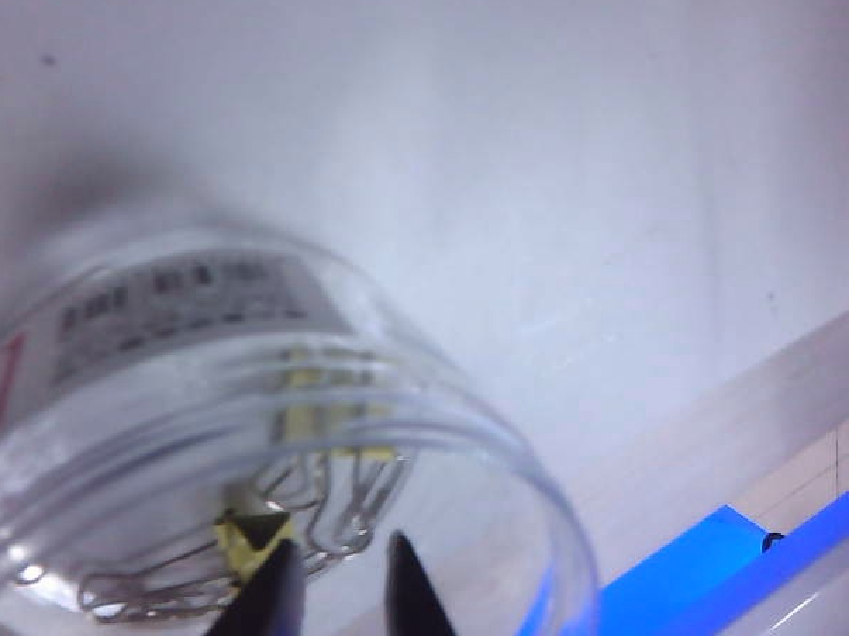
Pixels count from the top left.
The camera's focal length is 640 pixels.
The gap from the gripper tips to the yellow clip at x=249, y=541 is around 0.047 metres.
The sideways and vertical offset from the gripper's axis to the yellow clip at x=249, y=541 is 0.024 metres to the left and 0.029 metres down.
